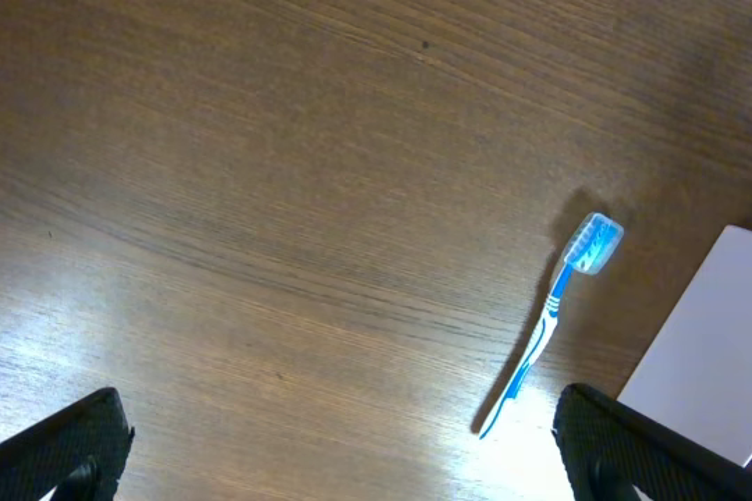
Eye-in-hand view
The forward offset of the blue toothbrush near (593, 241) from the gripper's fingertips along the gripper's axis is 0.181 meters.
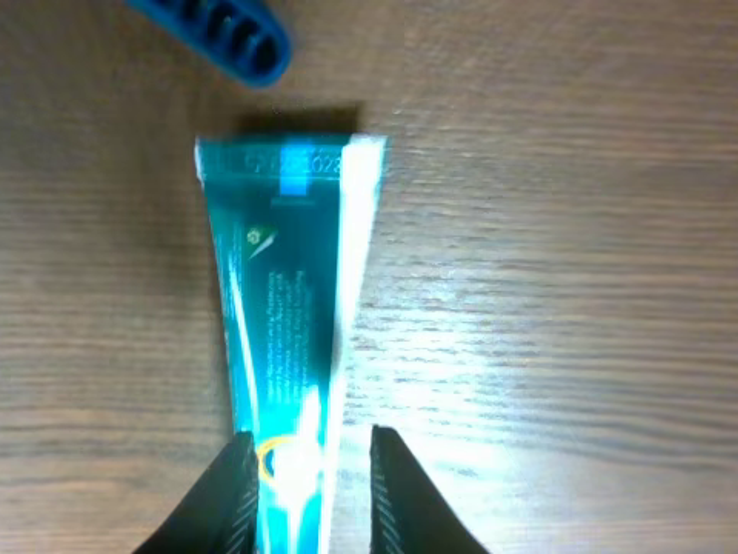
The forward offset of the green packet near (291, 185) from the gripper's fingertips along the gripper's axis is 0.021 meters.
